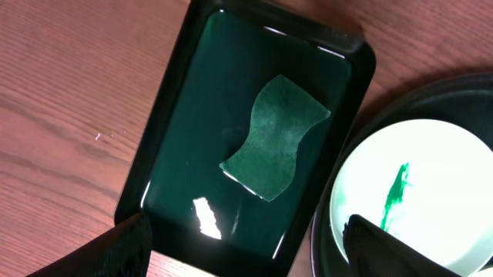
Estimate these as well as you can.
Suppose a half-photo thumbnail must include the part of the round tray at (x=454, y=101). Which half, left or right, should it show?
right
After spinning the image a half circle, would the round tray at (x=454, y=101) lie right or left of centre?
left
